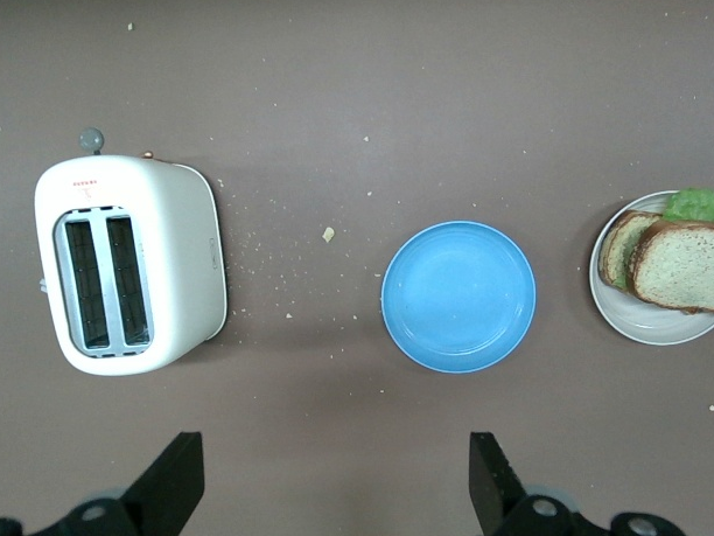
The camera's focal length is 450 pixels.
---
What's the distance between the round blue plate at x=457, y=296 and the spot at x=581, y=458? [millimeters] ~295mm
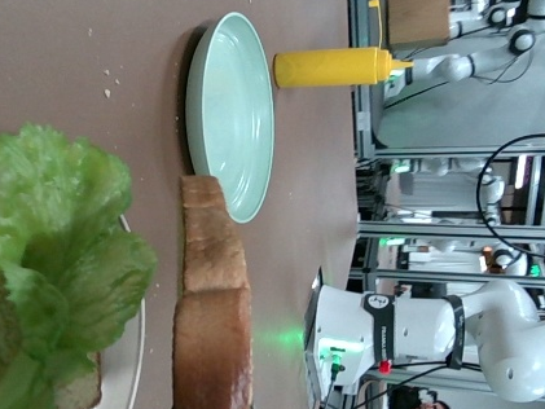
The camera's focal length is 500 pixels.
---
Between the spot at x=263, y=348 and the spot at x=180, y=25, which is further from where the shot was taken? The spot at x=263, y=348
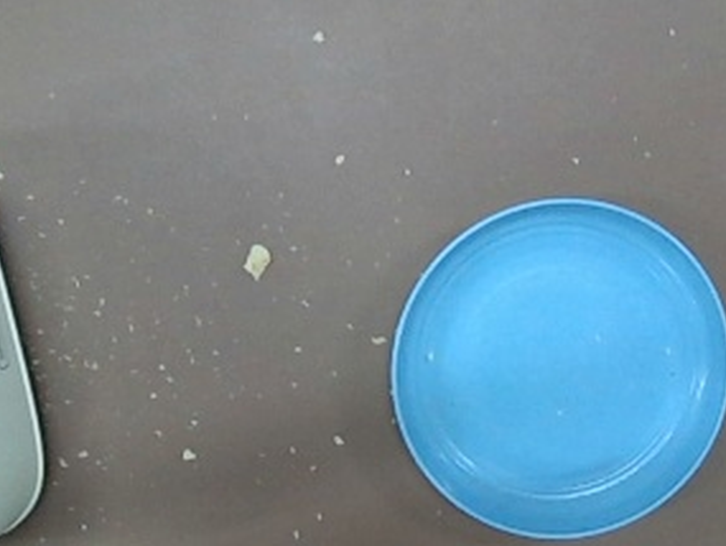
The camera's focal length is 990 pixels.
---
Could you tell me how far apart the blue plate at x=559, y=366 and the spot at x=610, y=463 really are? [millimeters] ~68mm
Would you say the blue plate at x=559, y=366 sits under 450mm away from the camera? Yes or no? No
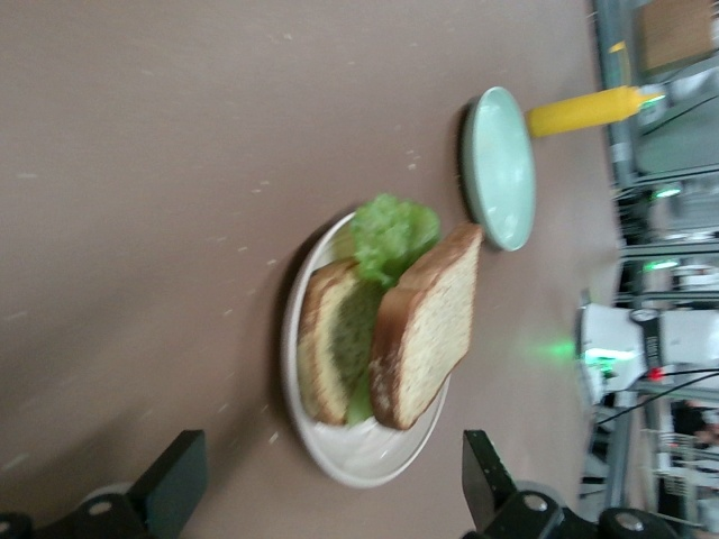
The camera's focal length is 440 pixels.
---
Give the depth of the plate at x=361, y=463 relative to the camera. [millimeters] ~322mm
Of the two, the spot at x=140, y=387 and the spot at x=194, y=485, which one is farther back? The spot at x=140, y=387
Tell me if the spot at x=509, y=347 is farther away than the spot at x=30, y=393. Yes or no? Yes
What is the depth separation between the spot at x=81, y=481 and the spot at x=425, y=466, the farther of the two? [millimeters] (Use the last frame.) ~225mm
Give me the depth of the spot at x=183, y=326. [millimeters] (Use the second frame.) ~121mm
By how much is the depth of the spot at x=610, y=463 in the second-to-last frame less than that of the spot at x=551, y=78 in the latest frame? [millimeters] 292mm
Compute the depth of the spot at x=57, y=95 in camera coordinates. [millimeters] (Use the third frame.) ~576mm
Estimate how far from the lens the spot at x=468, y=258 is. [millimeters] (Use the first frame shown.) ~593mm
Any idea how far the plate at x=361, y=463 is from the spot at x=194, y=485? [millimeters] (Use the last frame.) ~202mm
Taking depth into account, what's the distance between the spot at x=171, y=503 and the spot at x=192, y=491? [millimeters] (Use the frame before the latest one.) ~15mm
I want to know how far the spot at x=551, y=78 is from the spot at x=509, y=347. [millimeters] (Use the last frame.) ~597mm
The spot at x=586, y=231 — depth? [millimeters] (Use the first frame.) ~591mm
